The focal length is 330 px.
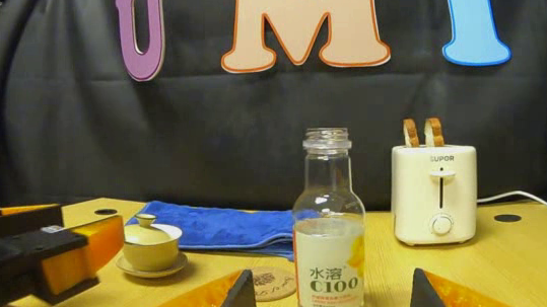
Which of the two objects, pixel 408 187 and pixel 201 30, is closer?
pixel 408 187

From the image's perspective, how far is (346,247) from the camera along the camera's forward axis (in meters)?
0.266

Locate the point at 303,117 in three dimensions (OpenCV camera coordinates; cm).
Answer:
(7.0, -9.6, 74.4)

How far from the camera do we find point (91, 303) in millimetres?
306

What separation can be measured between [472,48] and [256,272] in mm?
699

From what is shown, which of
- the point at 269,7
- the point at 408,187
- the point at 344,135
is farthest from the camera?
the point at 269,7

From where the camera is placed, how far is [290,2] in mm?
708

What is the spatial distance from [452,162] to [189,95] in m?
0.637

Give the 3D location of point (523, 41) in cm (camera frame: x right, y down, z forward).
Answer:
(59.2, -31.1, 56.1)

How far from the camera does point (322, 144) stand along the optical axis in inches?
11.01

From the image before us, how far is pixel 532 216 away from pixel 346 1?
0.712 metres

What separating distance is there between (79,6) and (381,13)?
101.3 cm

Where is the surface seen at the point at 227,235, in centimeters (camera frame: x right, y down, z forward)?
(-8.1, 15.7, 52.7)

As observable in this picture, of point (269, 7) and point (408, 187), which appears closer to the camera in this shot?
point (408, 187)

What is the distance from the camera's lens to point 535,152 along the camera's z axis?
0.589 m

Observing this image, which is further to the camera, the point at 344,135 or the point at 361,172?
the point at 361,172

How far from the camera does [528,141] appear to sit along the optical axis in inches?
23.28

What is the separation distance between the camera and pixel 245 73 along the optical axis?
763 mm

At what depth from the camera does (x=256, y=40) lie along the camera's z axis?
741 mm

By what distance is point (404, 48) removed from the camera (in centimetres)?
65.8

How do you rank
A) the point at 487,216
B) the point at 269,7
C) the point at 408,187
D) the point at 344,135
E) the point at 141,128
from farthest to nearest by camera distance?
1. the point at 141,128
2. the point at 269,7
3. the point at 487,216
4. the point at 408,187
5. the point at 344,135

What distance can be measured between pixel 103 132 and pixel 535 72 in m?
1.188

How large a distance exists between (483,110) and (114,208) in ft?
3.180
